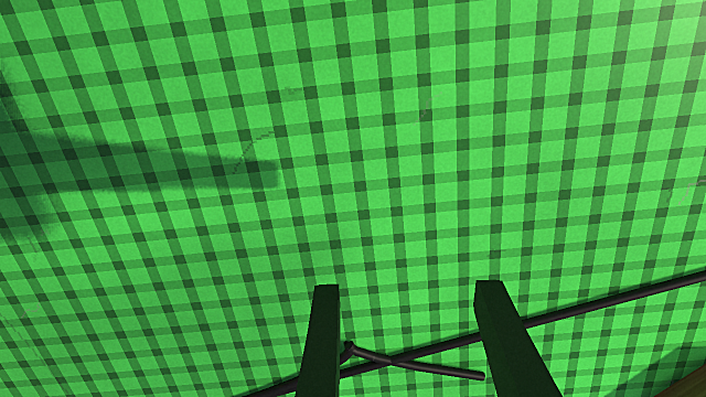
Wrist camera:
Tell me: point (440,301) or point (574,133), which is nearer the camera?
Point (574,133).
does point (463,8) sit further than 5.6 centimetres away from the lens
Yes.
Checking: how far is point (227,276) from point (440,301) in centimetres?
Approximately 7.0 centimetres.
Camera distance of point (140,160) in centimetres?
Approximately 14.7 centimetres.
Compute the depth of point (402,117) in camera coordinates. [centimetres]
Approximately 14.1 centimetres.
